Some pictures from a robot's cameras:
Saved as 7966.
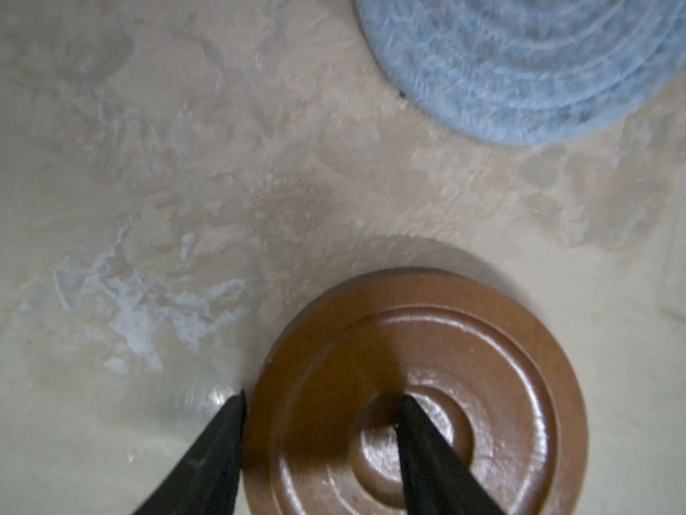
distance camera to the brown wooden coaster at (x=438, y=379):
9.4 cm
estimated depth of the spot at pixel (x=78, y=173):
8.5 cm
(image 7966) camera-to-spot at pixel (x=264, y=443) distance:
8.8 cm
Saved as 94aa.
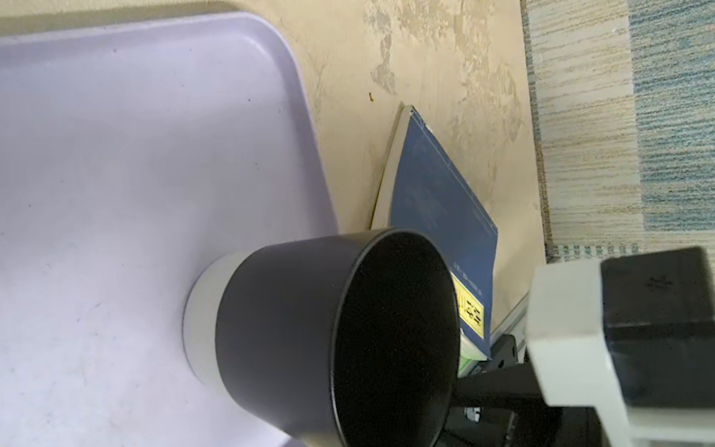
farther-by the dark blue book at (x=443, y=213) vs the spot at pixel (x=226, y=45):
16.0 cm
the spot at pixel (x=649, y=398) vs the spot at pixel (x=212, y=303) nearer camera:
the spot at pixel (x=649, y=398)
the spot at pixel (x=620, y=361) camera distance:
13.0 cm
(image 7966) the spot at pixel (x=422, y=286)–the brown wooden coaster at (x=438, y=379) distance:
2.8 cm
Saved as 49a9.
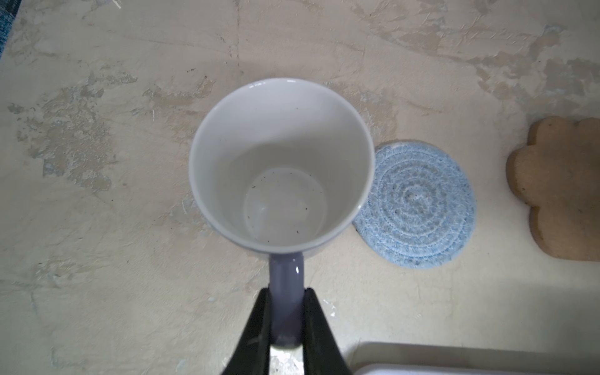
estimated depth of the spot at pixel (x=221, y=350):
17.4 cm
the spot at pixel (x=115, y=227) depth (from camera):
19.4 cm
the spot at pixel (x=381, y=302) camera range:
17.7 cm
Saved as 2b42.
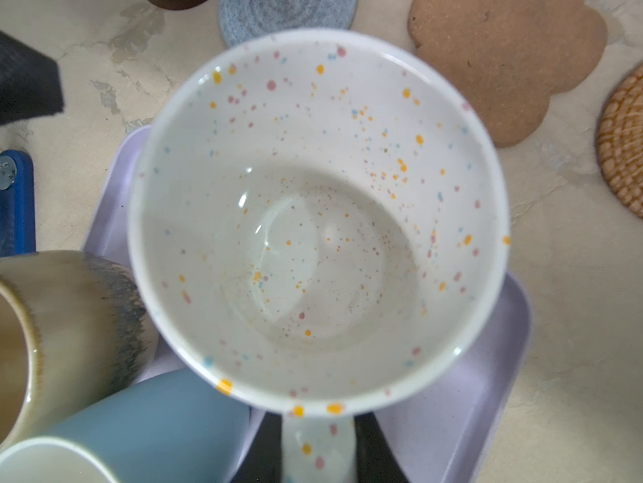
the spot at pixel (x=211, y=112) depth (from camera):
7.5 cm
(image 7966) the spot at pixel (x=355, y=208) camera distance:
9.3 cm
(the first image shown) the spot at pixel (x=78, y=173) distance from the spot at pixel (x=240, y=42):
6.4 cm
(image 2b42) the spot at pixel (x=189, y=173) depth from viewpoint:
7.7 cm
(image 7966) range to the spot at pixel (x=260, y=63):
8.6 cm
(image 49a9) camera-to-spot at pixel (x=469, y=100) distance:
20.6 cm
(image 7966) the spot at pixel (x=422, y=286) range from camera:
8.9 cm
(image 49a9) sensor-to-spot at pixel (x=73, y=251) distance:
19.2 cm
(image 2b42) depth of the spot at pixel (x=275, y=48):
7.3 cm
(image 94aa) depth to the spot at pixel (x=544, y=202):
69.6 cm
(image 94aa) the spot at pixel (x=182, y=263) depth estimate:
22.1 cm
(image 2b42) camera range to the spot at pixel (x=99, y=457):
9.5 cm
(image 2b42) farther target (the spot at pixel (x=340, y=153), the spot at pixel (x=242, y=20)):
the spot at pixel (x=242, y=20)
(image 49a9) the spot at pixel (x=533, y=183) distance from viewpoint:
18.4 cm
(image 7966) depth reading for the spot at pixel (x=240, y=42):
8.4 cm
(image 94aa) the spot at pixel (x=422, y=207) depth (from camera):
37.9 cm
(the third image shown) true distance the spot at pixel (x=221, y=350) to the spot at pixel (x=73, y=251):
15.9 cm
